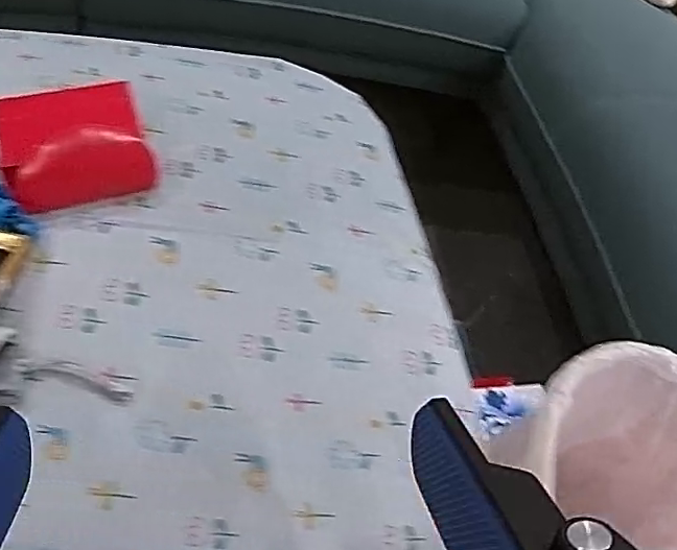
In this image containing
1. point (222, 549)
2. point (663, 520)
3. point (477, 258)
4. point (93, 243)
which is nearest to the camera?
point (222, 549)

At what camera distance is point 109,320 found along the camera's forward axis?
1.056 feet

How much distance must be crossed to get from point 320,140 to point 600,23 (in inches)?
29.93

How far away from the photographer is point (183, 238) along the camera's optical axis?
37.1 centimetres

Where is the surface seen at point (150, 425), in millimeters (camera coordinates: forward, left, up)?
(297, 89, -74)

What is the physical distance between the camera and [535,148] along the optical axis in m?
0.916

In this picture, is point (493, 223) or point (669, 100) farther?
point (493, 223)

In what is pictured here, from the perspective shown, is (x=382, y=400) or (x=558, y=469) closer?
(x=382, y=400)

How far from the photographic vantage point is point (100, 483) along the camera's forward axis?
27.0 centimetres

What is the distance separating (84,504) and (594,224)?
0.707 metres

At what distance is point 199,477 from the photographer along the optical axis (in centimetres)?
29.0

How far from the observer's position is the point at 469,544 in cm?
9.3

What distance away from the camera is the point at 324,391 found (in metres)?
0.343

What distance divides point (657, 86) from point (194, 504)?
3.019ft

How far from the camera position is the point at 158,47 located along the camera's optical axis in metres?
0.481

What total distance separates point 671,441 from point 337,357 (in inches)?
11.85

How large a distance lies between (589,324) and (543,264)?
0.381 m

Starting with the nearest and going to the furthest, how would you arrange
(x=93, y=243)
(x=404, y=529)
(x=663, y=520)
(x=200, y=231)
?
(x=404, y=529) → (x=93, y=243) → (x=200, y=231) → (x=663, y=520)

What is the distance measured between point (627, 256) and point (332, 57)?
536mm

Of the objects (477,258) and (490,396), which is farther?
(477,258)

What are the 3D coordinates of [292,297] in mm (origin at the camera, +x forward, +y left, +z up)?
(372, 27, -13)

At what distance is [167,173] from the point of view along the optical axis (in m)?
0.399

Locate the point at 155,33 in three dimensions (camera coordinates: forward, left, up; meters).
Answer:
(0.842, 0.253, 0.344)
